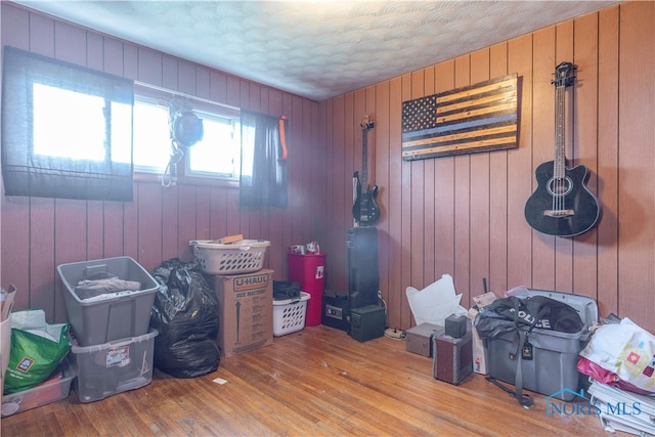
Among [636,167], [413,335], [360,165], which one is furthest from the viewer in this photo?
[360,165]

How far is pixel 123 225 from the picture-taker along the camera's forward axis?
2543mm

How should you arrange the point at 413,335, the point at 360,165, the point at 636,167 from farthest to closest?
1. the point at 360,165
2. the point at 413,335
3. the point at 636,167

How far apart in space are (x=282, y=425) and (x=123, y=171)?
6.75ft

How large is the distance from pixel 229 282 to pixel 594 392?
7.76ft

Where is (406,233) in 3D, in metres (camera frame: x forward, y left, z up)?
(3.13, -0.73, -0.14)

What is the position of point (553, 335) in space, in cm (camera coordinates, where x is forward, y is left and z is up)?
(198, -132, -68)

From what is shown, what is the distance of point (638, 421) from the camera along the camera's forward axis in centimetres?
167

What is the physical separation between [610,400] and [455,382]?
771mm

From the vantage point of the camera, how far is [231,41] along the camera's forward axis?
2.51 meters

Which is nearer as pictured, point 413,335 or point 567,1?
point 567,1

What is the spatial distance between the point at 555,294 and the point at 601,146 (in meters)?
0.99

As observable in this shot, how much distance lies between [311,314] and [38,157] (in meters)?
2.47

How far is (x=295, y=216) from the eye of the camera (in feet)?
12.1

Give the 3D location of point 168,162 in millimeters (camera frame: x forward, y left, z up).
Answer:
(2779, 1303, 461)

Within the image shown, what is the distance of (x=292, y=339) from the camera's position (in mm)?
3012

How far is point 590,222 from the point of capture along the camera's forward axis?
209 centimetres

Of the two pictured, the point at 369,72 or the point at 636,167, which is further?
the point at 369,72

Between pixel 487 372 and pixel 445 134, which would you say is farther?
pixel 445 134

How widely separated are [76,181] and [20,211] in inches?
13.7

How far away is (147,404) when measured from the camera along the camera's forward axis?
1.93m

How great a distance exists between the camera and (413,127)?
306 cm

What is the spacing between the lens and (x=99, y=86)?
2.40 metres
